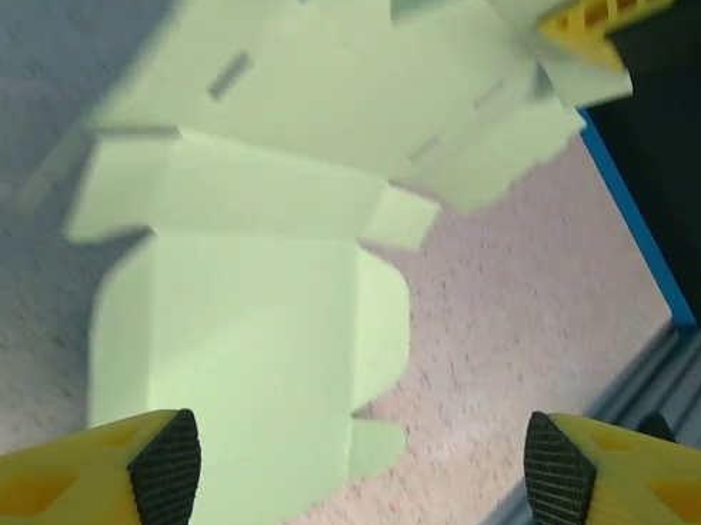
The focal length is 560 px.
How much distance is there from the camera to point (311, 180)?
26.9 cm

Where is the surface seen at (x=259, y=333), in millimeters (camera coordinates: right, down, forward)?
(-43, 33, 264)

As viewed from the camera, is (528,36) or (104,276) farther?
(104,276)

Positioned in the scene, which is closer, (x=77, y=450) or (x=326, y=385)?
(x=77, y=450)

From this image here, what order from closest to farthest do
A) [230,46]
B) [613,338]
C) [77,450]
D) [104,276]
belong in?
[77,450]
[230,46]
[104,276]
[613,338]

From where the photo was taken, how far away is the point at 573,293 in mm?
538

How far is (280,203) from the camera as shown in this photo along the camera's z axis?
261 mm

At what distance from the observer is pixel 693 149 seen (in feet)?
2.106

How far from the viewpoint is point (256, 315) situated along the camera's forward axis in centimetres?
26.3

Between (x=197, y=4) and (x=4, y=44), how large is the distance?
216 mm

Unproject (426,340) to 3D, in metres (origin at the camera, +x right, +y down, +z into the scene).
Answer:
(0.055, 0.056, 0.405)

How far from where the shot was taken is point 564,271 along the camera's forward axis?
1.779ft

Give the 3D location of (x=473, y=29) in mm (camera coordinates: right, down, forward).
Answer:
(51, -97, 226)

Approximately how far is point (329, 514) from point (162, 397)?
0.148m

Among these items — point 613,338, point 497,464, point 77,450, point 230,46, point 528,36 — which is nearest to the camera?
point 77,450

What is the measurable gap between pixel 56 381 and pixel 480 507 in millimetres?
280

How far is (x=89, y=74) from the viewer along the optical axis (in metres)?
0.318

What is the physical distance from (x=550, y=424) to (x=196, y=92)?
0.482ft

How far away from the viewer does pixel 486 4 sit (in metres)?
0.213

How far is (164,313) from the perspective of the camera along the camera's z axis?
22.0cm

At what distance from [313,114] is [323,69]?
0.026 meters

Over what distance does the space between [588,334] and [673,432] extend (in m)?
0.143

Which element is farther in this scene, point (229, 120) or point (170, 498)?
point (229, 120)
